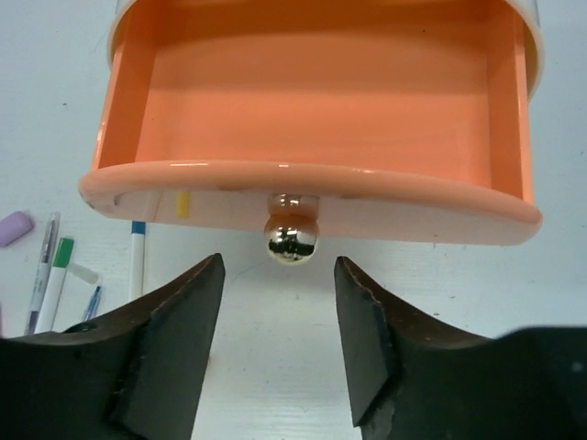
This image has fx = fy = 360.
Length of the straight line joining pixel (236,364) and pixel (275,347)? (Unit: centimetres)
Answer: ~4.0 centimetres
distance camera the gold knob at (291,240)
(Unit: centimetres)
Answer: ~14.1 centimetres
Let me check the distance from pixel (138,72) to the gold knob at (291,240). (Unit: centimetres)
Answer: ~12.5 centimetres
